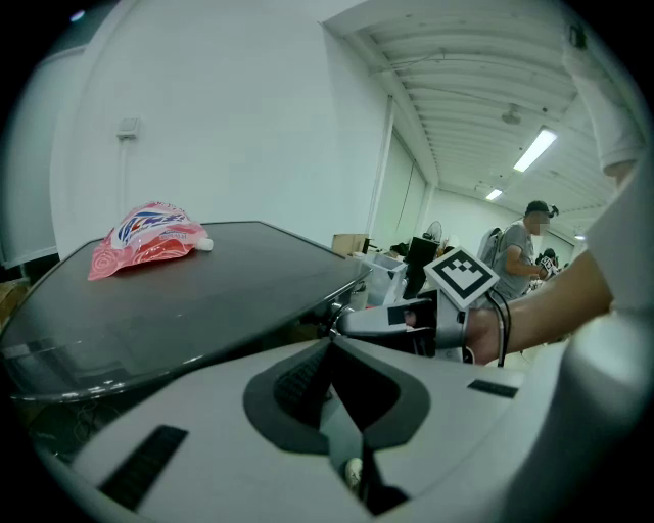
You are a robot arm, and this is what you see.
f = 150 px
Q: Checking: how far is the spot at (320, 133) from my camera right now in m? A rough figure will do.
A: 0.8 metres, roughly.
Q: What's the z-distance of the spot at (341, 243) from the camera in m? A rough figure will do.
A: It's about 1.4 metres away.
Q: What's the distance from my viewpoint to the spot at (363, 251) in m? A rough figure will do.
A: It's roughly 1.7 metres from the lens.
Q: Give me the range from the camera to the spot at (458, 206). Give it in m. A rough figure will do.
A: Around 3.4 metres.
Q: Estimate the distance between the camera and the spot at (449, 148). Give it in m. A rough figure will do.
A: That's 2.0 metres.
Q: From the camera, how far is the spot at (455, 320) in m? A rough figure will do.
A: Roughly 0.1 metres.
